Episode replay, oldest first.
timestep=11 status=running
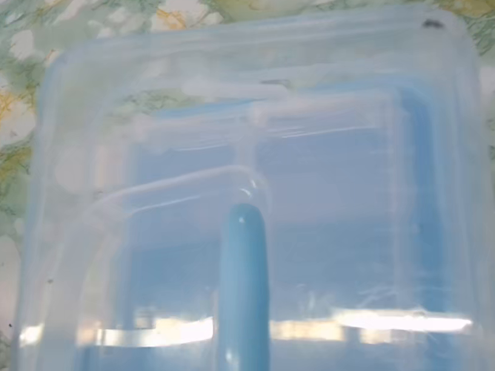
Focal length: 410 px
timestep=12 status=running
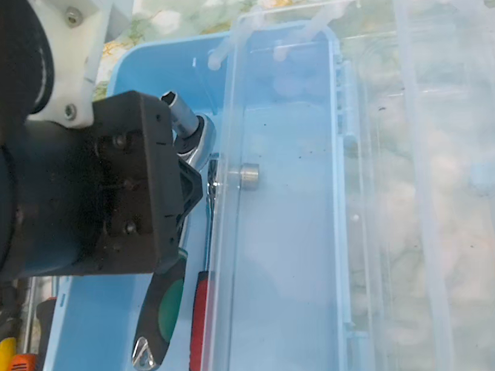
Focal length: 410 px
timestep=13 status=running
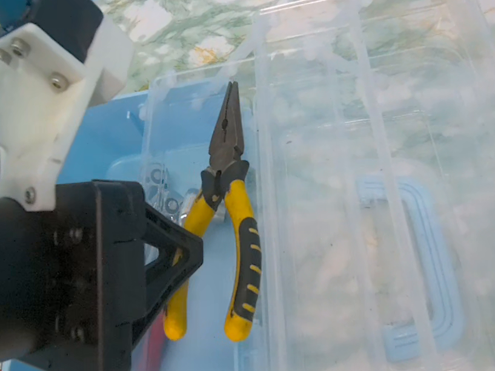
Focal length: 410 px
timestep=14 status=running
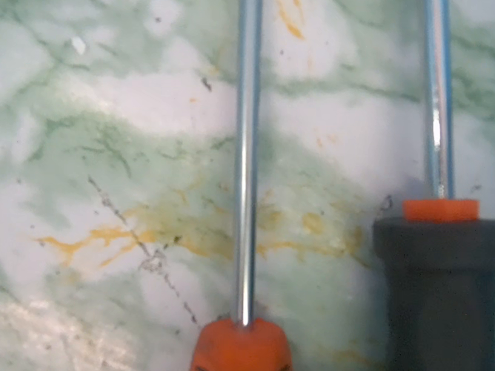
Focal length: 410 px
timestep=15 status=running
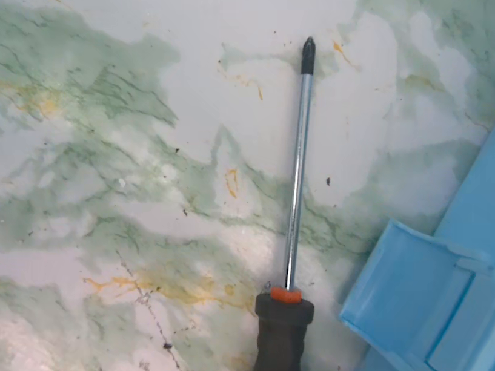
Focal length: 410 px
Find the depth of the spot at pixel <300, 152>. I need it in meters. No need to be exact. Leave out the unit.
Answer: 0.18
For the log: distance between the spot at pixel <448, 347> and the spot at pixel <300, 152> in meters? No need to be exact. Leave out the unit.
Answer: 0.09
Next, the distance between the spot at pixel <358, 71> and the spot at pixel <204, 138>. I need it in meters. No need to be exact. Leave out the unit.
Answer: 0.07
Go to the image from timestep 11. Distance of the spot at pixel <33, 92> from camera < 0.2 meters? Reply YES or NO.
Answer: NO
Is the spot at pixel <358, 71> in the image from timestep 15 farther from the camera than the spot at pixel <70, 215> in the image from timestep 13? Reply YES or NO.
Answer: YES
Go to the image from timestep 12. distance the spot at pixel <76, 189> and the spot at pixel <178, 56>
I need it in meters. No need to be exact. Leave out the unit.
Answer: 0.17
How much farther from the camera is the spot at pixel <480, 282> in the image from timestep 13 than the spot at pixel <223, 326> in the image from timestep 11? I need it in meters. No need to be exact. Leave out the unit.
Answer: 0.21
